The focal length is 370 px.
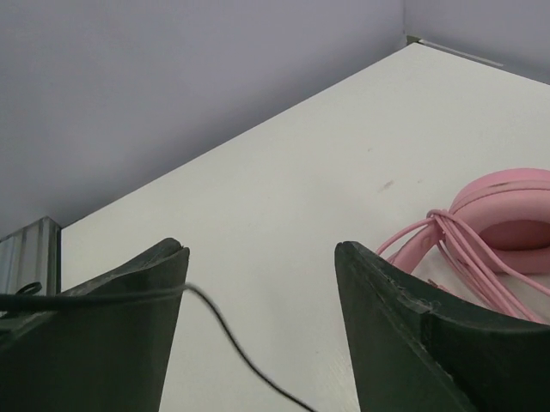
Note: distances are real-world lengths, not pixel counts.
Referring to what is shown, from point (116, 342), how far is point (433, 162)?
448 mm

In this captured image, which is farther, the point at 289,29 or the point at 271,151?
the point at 289,29

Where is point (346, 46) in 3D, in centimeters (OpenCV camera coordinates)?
(13.2, -29.4, 68.3)

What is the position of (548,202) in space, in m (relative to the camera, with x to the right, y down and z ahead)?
(0.194, -0.003, 0.265)

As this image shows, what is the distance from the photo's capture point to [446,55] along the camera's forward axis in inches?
24.19

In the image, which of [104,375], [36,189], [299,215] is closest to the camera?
[104,375]

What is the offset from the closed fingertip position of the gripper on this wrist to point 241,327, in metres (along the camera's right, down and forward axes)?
(-0.028, 0.105, 0.224)

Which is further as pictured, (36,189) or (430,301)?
(36,189)

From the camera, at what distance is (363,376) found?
109mm

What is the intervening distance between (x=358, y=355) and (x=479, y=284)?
0.259 m

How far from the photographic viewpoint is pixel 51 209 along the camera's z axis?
612mm

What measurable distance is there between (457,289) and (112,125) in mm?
529

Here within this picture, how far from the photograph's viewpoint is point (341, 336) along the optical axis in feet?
1.112

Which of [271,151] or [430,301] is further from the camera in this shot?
[271,151]

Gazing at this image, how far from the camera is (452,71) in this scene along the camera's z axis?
581 mm

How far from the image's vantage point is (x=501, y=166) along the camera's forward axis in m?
0.424

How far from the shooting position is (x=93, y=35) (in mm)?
500

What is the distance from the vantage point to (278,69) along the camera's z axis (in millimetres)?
649

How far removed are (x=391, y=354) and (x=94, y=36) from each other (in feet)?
1.864

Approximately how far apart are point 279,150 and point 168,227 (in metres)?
0.199

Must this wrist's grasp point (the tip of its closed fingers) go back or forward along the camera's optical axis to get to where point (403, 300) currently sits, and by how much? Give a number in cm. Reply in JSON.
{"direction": "back", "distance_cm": 6.2}

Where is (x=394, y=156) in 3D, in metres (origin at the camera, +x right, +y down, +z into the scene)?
(0.155, -0.064, 0.484)

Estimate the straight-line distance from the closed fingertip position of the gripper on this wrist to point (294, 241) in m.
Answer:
0.285

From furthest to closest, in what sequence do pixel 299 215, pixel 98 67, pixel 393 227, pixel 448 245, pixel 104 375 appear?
pixel 98 67 > pixel 299 215 > pixel 393 227 > pixel 448 245 > pixel 104 375

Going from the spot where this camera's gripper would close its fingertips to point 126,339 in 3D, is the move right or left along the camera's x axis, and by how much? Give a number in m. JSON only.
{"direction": "left", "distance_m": 0.029}

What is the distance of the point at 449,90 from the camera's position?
548mm

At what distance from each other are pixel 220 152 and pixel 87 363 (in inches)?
22.01
